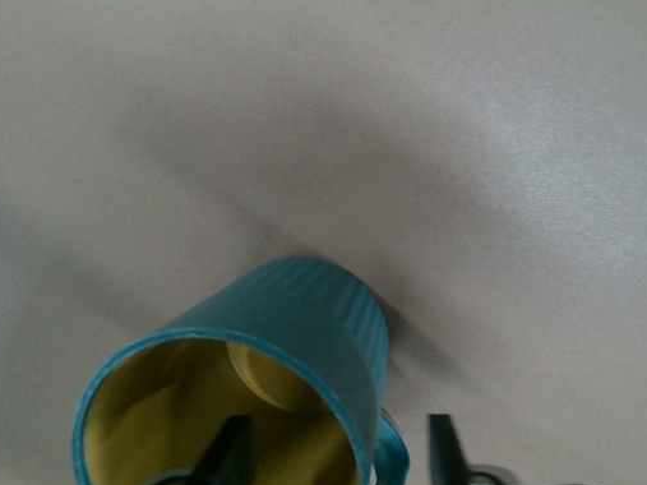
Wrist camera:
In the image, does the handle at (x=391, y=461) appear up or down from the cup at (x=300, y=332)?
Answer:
down
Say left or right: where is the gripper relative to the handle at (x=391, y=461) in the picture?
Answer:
left
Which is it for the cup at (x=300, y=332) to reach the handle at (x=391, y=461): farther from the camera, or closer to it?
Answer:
farther
